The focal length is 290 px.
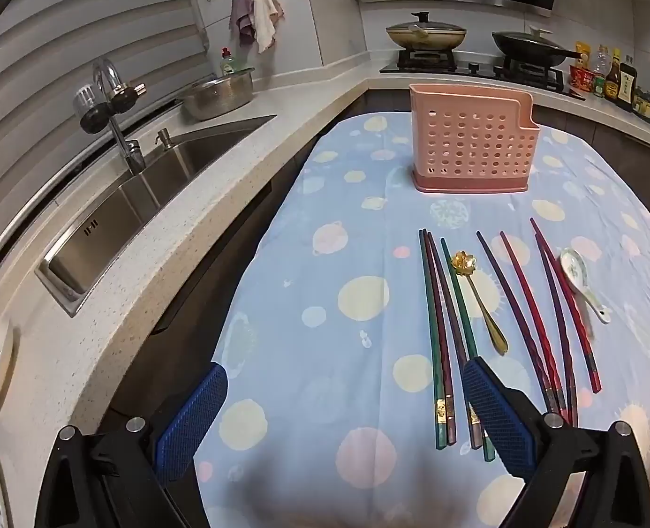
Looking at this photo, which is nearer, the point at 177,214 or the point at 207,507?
the point at 207,507

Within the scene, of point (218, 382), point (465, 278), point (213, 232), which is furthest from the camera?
point (213, 232)

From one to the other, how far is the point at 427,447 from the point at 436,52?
1.244m

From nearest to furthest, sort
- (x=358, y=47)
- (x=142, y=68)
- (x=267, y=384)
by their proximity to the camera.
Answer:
1. (x=267, y=384)
2. (x=142, y=68)
3. (x=358, y=47)

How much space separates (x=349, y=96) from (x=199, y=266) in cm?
62.2

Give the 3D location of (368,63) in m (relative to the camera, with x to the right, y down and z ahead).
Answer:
(0.182, -0.923, 1.077)

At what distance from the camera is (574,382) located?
0.167 metres

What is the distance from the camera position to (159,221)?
14.21 inches

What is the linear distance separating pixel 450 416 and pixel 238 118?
0.782 metres

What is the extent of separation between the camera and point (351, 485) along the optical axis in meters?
0.165

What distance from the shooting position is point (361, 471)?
172 millimetres

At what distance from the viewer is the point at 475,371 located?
9.5cm

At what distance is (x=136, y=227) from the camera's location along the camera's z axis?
68.6 centimetres

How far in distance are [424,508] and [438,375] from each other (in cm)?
11.1

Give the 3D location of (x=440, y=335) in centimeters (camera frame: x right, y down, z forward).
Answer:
(10.3, 6.3, 23.7)

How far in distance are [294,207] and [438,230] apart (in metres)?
0.206

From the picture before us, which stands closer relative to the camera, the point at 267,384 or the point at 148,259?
the point at 267,384

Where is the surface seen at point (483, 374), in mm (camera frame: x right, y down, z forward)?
(58, 41, 89)

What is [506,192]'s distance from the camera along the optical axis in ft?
1.176

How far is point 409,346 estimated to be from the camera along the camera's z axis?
237 mm

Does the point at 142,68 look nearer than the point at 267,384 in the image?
No

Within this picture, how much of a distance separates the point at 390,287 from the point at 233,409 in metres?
0.193

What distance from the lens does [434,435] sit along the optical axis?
0.179 meters
